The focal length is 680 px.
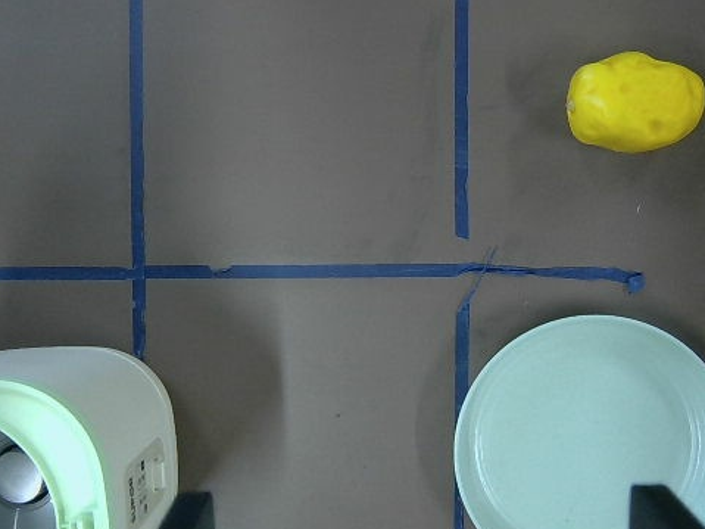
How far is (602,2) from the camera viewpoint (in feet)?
1.58

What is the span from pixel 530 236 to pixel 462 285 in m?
0.06

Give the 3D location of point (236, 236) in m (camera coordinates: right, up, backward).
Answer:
(-0.087, 0.021, -0.513)

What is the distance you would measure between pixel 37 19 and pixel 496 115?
1.150ft

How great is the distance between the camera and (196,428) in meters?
0.52

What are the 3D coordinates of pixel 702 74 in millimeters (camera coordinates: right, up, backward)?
(252, 137, -480)

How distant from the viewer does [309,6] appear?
19.61 inches

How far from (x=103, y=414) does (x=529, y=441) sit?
29.2cm

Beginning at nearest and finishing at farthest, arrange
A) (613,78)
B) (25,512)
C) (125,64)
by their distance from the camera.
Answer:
(613,78)
(25,512)
(125,64)

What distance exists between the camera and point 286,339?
51.4cm

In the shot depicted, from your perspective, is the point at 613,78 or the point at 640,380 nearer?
the point at 613,78

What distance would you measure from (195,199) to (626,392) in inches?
13.66

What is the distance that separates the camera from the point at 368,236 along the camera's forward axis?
0.51 m

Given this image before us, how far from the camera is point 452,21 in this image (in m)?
0.49

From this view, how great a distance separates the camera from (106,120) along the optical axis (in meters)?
0.51

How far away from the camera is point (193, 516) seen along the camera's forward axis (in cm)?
13.5

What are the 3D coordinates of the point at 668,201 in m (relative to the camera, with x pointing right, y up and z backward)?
(0.230, 0.046, -0.487)

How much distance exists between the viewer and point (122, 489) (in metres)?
0.39

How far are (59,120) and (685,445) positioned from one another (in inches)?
20.47

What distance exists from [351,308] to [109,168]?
21.0cm

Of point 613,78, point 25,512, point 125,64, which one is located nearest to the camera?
point 613,78

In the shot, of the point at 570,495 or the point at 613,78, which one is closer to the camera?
the point at 613,78

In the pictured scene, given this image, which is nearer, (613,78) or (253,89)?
(613,78)
